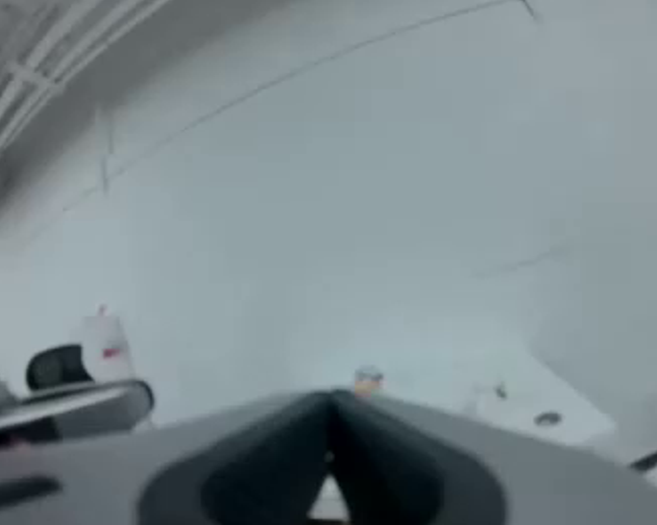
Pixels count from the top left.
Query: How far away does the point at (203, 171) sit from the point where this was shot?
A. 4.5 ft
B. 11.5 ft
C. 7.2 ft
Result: A
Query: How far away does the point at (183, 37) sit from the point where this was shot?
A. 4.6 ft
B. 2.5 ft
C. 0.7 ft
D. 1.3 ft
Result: A
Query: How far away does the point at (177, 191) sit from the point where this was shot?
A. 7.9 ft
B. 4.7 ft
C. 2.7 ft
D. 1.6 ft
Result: B
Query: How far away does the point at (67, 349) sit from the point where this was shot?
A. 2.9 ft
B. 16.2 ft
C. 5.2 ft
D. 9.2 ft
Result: A
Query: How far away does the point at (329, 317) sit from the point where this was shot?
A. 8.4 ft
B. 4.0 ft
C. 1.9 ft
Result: B
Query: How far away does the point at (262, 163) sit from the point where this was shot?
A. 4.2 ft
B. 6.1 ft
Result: A
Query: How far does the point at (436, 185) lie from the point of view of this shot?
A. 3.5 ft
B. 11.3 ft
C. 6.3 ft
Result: A
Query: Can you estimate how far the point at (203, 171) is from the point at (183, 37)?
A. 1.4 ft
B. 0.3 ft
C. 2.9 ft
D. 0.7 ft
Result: C
